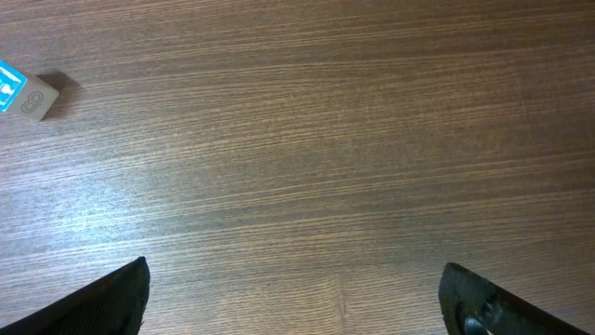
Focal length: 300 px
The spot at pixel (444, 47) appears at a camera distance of 9.7 in.
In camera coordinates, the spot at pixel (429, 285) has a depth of 8.9 in.
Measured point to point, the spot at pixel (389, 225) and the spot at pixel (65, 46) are 12.1 in apart.
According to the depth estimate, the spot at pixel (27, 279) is 9.3 in from the camera.
